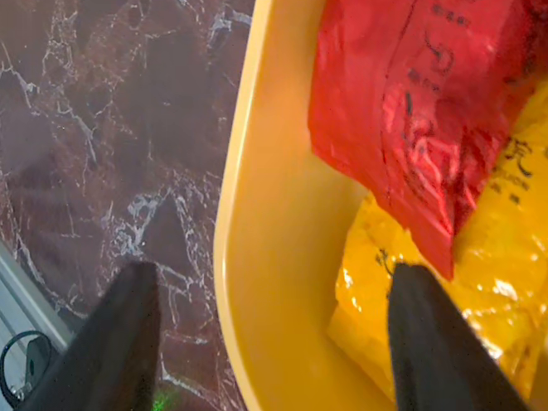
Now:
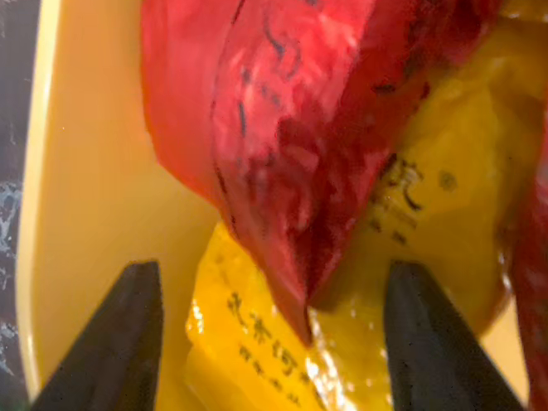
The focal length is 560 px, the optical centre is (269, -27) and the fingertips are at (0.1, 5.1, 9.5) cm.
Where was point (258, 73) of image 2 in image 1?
[421, 71]
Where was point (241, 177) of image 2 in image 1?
[405, 147]
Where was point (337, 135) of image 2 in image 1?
[478, 113]
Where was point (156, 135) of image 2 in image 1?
[321, 130]
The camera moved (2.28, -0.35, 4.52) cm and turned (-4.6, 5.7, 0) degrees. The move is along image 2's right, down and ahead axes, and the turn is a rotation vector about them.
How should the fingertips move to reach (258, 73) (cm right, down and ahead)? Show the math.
Match in image 1: (421, 71)
Lens distortion: small
With the camera's turn undone = (421, 71) rotated by (4.6, -5.7, 0) degrees = (361, 24)
Parallax in x = 361 - 258 = 103 px
Pixels from centre = 361 - 269 = 92 px
Depth = (focal length * move right - pixels from centre * move ahead) / parallax = (560 * 2.28 - 92 * 4.52) / 103 = (1276.8 - 415.84) / 103 = 860.96 / 103 = 8.4 cm
Right of the camera = (x - centre x) * depth / focal length = (258 - 269) * 8.4 / 560 = -0.2 cm
Down from the camera = (y - centre y) * depth / focal length = (73 - (-27)) * 8.4 / 560 = 1.5 cm
From the fingertips = (right, down, depth) - fingertips = (-0.2, 1.5, 8.4) - (0.1, 5.1, 9.5) = (-0.3, -3.6, -1.1) cm
Is that point where the fingertips would close? no
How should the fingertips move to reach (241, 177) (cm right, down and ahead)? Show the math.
Match in image 1: (405, 147)
Lens distortion: small
With the camera's turn undone = (405, 147) rotated by (4.6, -5.7, 0) degrees = (345, 96)
Parallax in x = 345 - 241 = 104 px
Pixels from centre = 345 - 269 = 76 px
Depth = (focal length * move right - pixels from centre * move ahead) / parallax = (560 * 2.28 - 76 * 4.52) / 104 = (1276.8 - 343.52) / 104 = 933.28 / 104 = 9.0 cm
Right of the camera ~ -0.4 cm
Down from the camera ~ 3.1 cm
From the fingertips = (right, down, depth) - fingertips = (-0.4, 3.1, 9.0) - (0.1, 5.1, 9.5) = (-0.5, -2.0, -0.5) cm
Is that point where the fingertips would close? no
